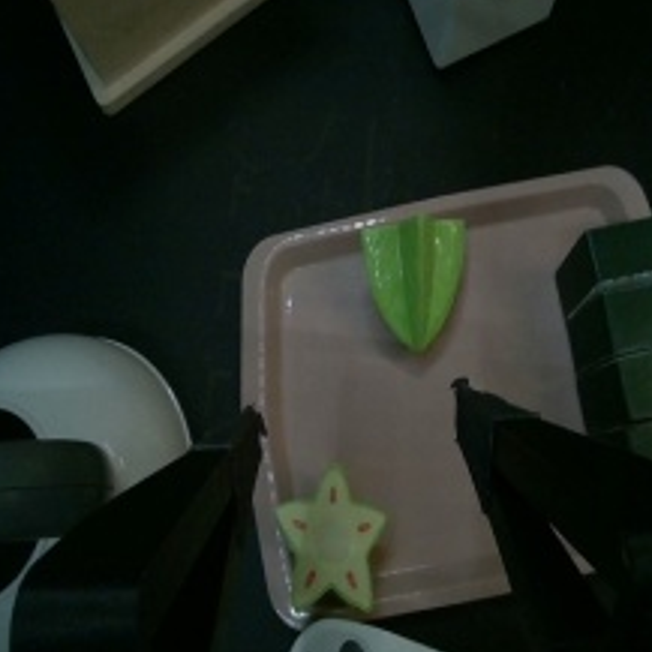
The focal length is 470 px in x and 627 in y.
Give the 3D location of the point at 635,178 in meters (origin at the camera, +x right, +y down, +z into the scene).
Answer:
(0.147, -0.053, 0.216)

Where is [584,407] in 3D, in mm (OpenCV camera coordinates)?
(112, 26, 196)

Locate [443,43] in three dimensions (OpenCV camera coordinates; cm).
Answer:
(5.6, -10.0, 22.2)

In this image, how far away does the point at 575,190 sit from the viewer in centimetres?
21.0

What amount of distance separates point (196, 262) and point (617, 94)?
0.705 ft

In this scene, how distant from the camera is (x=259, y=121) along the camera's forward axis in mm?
242

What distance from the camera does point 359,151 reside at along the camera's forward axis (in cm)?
23.3

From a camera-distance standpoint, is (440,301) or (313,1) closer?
(440,301)

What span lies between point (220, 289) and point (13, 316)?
0.102 metres

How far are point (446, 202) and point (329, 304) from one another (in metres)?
0.064

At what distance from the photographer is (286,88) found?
0.800ft

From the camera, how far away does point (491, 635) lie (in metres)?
0.187

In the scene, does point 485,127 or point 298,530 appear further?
point 485,127

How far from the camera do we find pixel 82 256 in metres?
0.237

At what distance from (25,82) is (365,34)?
0.595 feet

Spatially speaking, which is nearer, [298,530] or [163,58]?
[298,530]

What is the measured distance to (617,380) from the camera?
170 millimetres

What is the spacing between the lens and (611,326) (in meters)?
0.171

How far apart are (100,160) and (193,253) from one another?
0.065 m

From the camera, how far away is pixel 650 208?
0.213 m

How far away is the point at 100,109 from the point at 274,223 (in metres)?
0.107
